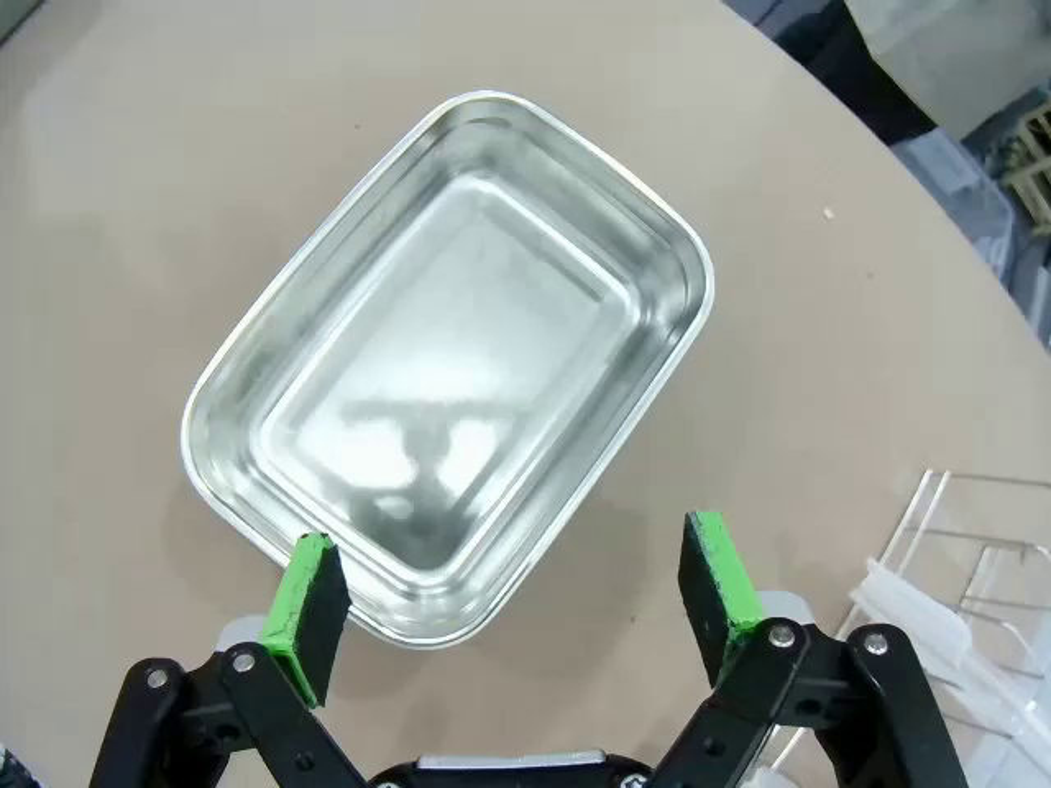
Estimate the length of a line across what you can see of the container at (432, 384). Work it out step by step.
True size ≈ 14.9 cm
Edge pixels: (299, 251), (598, 476)
Apparent size = √((598 − 299)² + (476 − 251)²) = 374 px
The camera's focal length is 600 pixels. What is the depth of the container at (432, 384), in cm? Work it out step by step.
Depth = focal length × true size ÷ apparent size = 600 × 14.9 ÷ 374 = 23.9 cm
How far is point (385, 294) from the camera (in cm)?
25.0
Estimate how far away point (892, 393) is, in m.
0.29
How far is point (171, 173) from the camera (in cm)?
23.8
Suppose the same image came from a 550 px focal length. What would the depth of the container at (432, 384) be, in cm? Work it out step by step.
Depth = focal length × true size ÷ apparent size = 550 × 14.9 ÷ 374 = 21.9 cm
